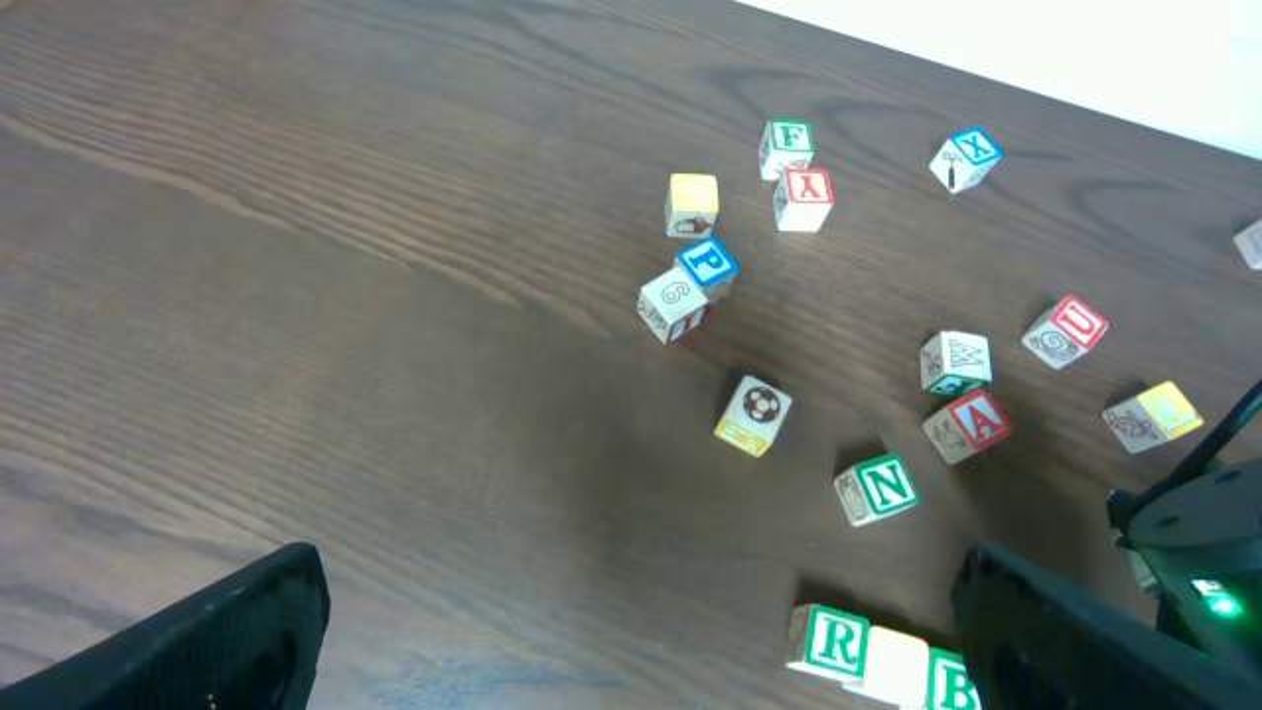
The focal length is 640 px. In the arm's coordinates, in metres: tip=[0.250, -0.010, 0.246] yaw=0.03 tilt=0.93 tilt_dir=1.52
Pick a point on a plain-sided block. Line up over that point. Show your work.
Plain-sided block: at (756, 413)
Spot straight below the gripper: (574, 649)
Offset right in the picture ≈ 0.093 m
Offset up in the picture ≈ 0.120 m
Picture right, in the arm's axes = (cos(yaw), sin(yaw)) = (cos(0.03), sin(0.03)) = (1.000, 0.030)
Picture up, in the arm's axes = (-sin(yaw), cos(yaw)) = (-0.030, 1.000)
Move = offset right · picture right + offset up · picture up = 0.093 · (1.000, 0.030) + 0.120 · (-0.030, 1.000) = (0.089, 0.123) m
Goal = tip + move = (0.250, -0.010) + (0.089, 0.123) = (0.339, 0.113) m
Distance to move = √(0.089² + 0.123²) = 0.152 m
Lined up to begin with (within 0.02 m)? 0.152 ≥ 0.02, so no
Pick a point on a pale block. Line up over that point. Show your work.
Pale block: at (695, 188)
Spot straight below the gripper: (574, 649)
Offset right in the picture ≈ 0.062 m
Offset up in the picture ≈ 0.275 m
Picture right, in the arm's axes = (cos(yaw), sin(yaw)) = (cos(0.03), sin(0.03)) = (1.000, 0.030)
Picture up, in the arm's axes = (-sin(yaw), cos(yaw)) = (-0.030, 1.000)
Move = offset right · picture right + offset up · picture up = 0.062 · (1.000, 0.030) + 0.275 · (-0.030, 1.000) = (0.054, 0.277) m
Goal = tip + move = (0.250, -0.010) + (0.054, 0.277) = (0.304, 0.267) m
Distance to move = √(0.054² + 0.277²) = 0.282 m
Lined up to begin with (within 0.02 m)? 0.282 ≥ 0.02, so no
